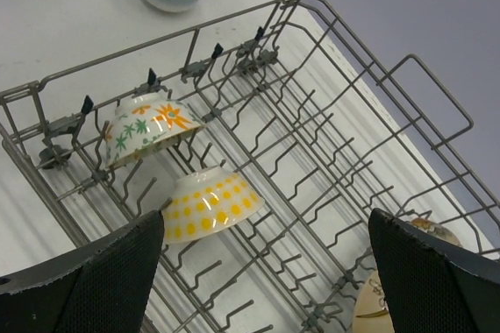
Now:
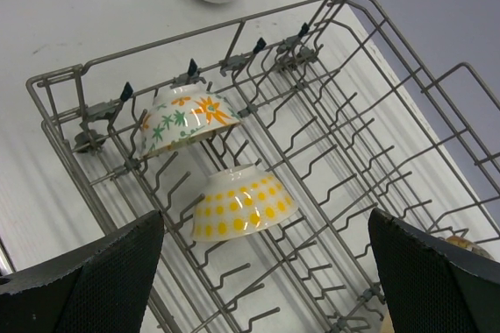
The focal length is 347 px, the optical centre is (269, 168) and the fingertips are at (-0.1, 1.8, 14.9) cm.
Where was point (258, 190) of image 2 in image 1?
[223, 189]
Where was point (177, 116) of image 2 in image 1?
[139, 124]
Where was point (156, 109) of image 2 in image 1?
[118, 119]
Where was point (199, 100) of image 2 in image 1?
[159, 107]
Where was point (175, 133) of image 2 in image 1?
[138, 141]
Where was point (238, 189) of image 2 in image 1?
[203, 190]
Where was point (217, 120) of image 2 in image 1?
[179, 125]
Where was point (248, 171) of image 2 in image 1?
[213, 172]
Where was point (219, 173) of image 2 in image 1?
[186, 177]
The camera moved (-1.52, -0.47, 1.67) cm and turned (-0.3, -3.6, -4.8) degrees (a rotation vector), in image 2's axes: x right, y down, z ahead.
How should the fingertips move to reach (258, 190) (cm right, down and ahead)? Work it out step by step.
In image 1: (223, 189)
Lens distortion: small
Corrected for the turn = (223, 189) rotated by (0.3, 3.6, 4.8) degrees = (244, 184)
Parallax in x = 244 − 258 = -14 px
Pixels from centre = 244 − 269 = -25 px
Depth = (focal length × move right − pixels from centre × move ahead) ÷ parallax = (347 × (-1.52) − (-25) × 1.67) ÷ (-14) = (-527.44 − (-41.75)) ÷ (-14) = -485.69 ÷ (-14) = 34.7 cm
Right of the camera = (x − centre x) × depth ÷ focal length = (258 − 269) × 34.7 ÷ 347 = -1.1 cm
Down from the camera = (y − centre y) × depth ÷ focal length = (190 − 168) × 34.7 ÷ 347 = 2.2 cm
Offset = (right, down, depth) − fingertips = (-1.1, 2.2, 34.7) − (-0.1, 1.8, 14.9) = (-1.0, 0.4, 19.8) cm
If I closed now, would that point be between the fingertips? no
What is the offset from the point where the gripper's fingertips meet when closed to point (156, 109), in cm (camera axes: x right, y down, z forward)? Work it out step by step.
In image 1: (118, 119)
Lens distortion: small
Corrected for the turn = (118, 119) rotated by (0.3, 3.6, 4.8) degrees = (148, 107)
Parallax in x = 148 − 156 = -8 px, too small to triangulate
Depth by eye ≈ 33.6 cm
Right of the camera = (x − centre x) × depth ÷ focal length = (156 − 269) × 33.6 ÷ 347 = -10.9 cm
Down from the camera = (y − centre y) × depth ÷ focal length = (109 − 168) × 33.6 ÷ 347 = -5.7 cm
Offset = (right, down, depth) − fingertips = (-10.9, -5.7, 33.6) − (-0.1, 1.8, 14.9) = (-10.8, -7.5, 18.7) cm
If I closed now, would that point be between the fingertips? no
